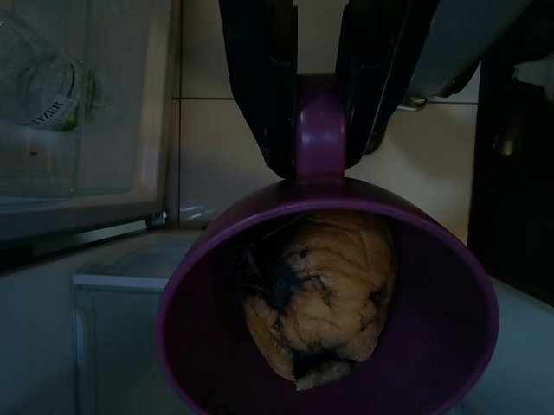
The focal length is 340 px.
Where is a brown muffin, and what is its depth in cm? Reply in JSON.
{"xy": [320, 272], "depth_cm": 10.2}
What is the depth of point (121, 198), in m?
0.53
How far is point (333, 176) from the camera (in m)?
0.08
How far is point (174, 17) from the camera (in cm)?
64.0
